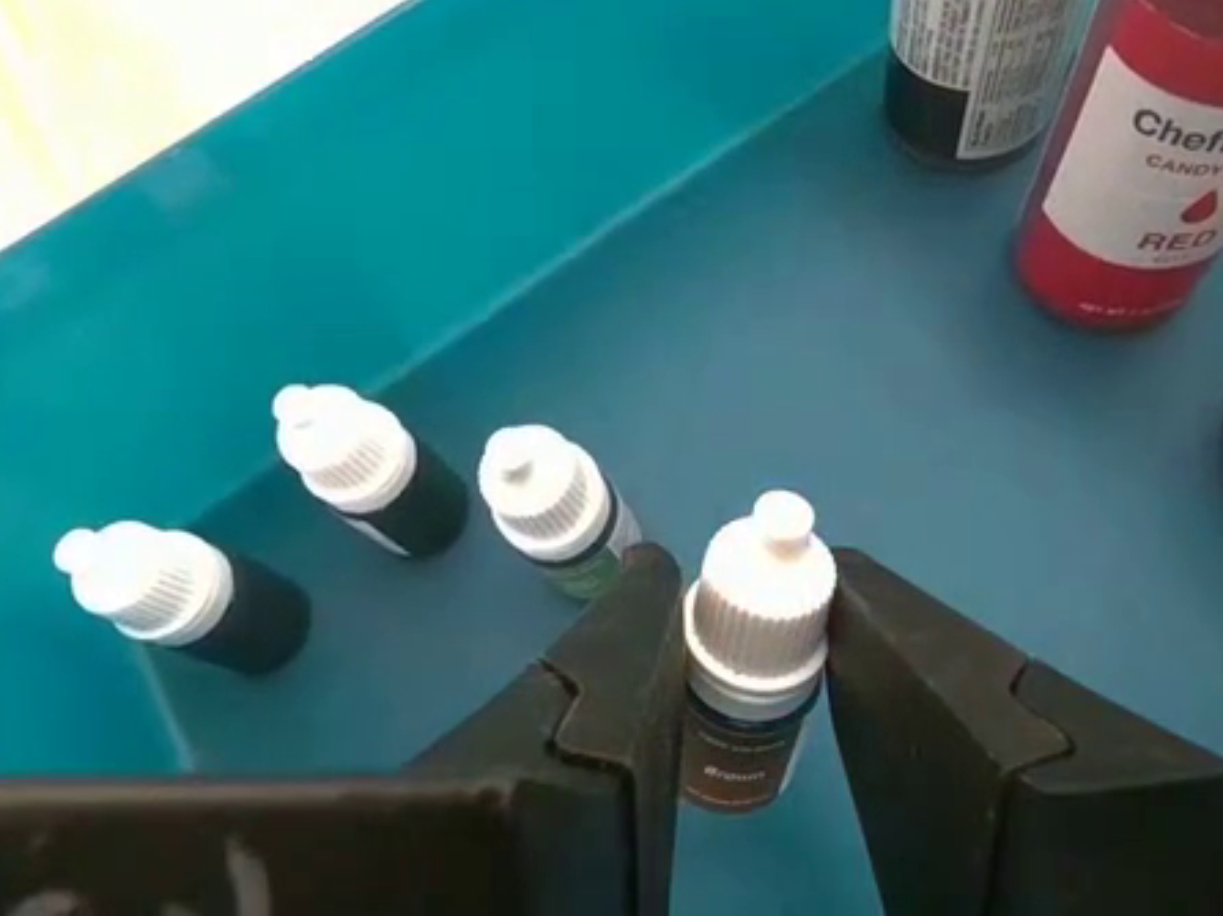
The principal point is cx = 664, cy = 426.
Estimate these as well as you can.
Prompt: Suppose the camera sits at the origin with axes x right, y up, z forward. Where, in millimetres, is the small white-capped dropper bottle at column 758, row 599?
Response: 9, -18, 91

